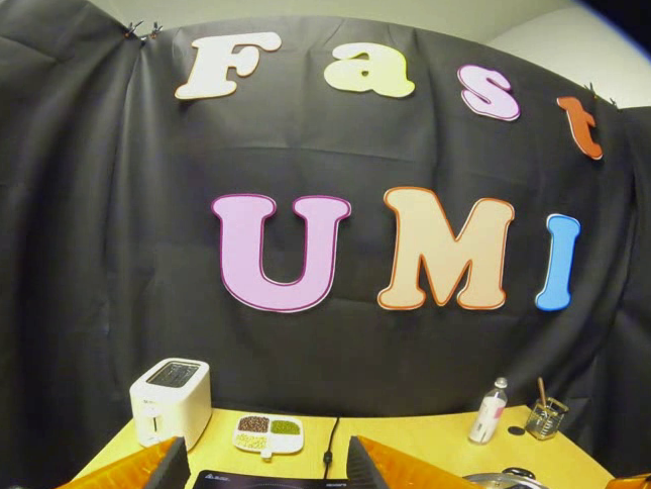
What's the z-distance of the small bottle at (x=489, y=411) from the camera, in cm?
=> 57.9 centimetres
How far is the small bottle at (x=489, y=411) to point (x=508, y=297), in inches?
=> 12.5 inches
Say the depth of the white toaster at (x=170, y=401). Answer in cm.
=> 46.4 centimetres
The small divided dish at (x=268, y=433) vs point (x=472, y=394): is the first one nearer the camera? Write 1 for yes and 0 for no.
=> 1
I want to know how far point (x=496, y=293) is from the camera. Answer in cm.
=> 71.1 centimetres
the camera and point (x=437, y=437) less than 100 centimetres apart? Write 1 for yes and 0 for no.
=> 1
